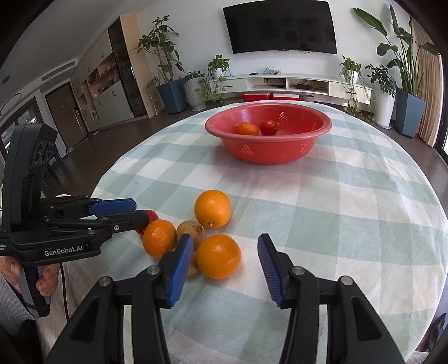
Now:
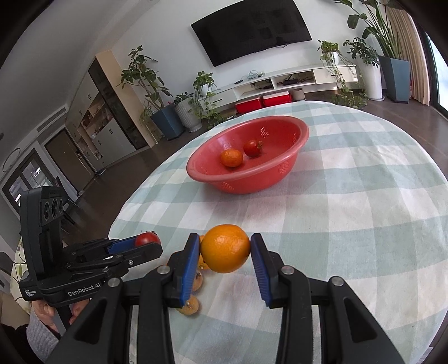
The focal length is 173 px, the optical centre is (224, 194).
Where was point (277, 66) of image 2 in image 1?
[295, 69]
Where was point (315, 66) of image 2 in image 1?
[333, 79]
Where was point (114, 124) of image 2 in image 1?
[119, 87]
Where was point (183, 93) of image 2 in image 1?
[195, 71]
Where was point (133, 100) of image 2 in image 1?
[144, 67]
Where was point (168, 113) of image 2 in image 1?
[175, 88]
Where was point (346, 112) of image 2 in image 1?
[359, 124]
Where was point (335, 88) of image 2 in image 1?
[345, 105]
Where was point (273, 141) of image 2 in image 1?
[290, 127]
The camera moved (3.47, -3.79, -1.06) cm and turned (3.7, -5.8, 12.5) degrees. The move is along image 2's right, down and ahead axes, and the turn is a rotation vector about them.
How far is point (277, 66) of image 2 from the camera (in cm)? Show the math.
In image 1: (295, 69)
Lens distortion: too large to triangulate
Depth ≈ 162.8 cm
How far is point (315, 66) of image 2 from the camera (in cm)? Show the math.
In image 1: (333, 79)
Lens distortion: too large to triangulate
Depth ≈ 126.8 cm
